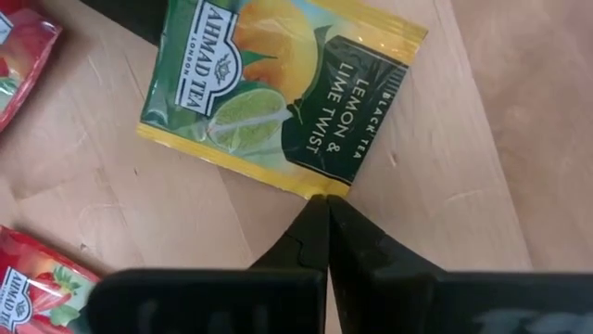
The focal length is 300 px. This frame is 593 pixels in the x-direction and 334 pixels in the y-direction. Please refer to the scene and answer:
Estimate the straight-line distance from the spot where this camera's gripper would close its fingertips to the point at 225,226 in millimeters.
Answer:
36

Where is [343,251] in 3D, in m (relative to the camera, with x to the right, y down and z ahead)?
(0.012, 0.022, 0.076)

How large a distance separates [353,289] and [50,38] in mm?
132

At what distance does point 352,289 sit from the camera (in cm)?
7.0

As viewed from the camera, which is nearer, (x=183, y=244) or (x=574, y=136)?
(x=574, y=136)

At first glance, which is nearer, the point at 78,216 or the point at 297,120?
the point at 297,120

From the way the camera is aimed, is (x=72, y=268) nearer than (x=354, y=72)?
No

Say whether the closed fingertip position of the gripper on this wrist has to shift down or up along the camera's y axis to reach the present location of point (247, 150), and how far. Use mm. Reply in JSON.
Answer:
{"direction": "up", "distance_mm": 23}

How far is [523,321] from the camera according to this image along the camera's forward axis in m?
0.037

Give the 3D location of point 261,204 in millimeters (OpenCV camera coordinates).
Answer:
(-12, 14, 106)

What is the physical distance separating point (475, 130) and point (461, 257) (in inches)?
1.64

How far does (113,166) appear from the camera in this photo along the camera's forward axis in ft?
0.370

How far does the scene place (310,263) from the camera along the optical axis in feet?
0.210

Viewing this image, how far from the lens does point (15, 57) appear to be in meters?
0.108

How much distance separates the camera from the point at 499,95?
0.296 ft

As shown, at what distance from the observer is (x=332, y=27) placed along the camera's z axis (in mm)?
85

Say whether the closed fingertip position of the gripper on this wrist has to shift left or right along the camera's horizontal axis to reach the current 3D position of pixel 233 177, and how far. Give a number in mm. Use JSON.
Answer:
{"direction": "left", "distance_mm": 32}

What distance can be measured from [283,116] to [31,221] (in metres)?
0.114

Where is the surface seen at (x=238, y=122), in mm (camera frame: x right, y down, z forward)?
(-18, -13, 93)

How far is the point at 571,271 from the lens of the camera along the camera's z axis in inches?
3.72

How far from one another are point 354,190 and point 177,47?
0.070 m

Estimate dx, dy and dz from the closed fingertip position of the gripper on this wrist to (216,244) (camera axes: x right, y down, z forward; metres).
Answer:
(-0.040, 0.011, 0.002)

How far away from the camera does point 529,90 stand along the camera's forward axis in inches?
3.50

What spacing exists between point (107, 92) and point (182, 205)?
1.94 inches

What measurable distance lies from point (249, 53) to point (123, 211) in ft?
0.255
